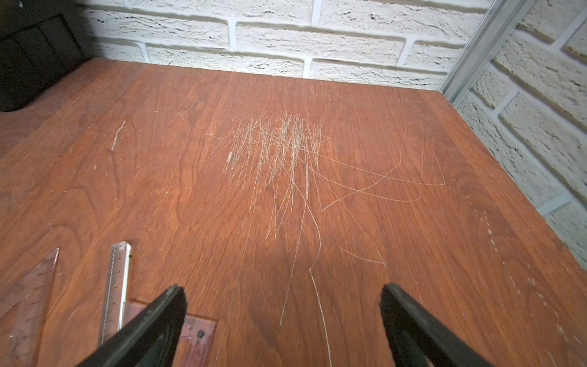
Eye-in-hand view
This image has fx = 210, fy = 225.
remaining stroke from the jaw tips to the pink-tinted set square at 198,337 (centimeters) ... 1.5
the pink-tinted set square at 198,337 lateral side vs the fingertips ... left
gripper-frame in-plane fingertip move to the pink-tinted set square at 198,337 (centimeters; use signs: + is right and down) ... -5.7, 5.7
